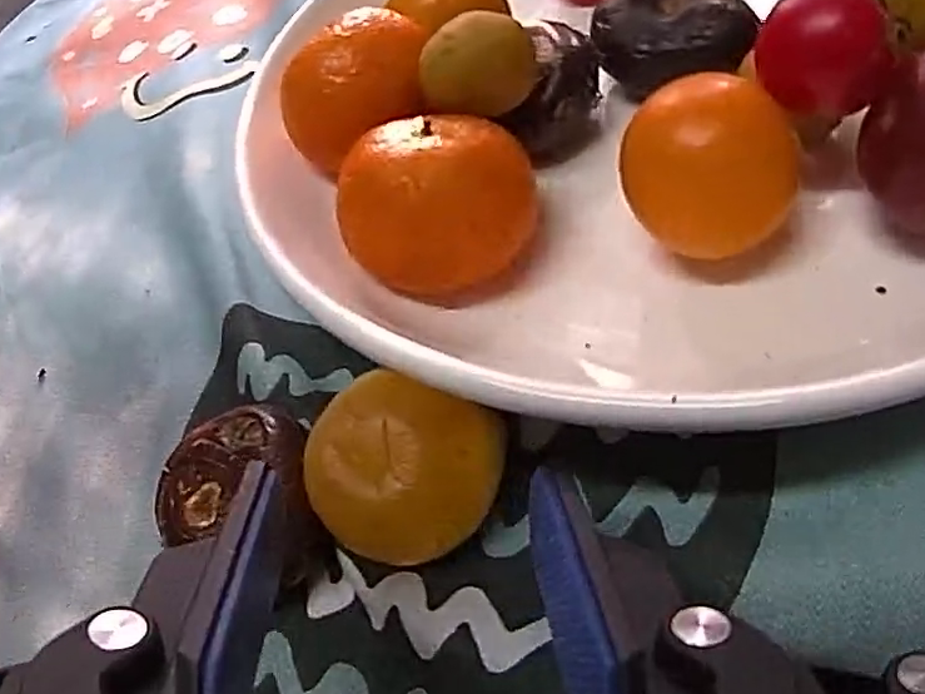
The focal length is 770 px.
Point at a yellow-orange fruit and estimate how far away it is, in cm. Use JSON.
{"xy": [404, 467], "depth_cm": 13.5}
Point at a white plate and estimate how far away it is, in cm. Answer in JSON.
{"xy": [674, 348], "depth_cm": 14.8}
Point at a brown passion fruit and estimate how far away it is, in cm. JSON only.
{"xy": [210, 486], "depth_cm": 15.3}
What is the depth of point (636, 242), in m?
0.170
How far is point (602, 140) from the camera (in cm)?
19.7
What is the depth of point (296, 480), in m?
0.150
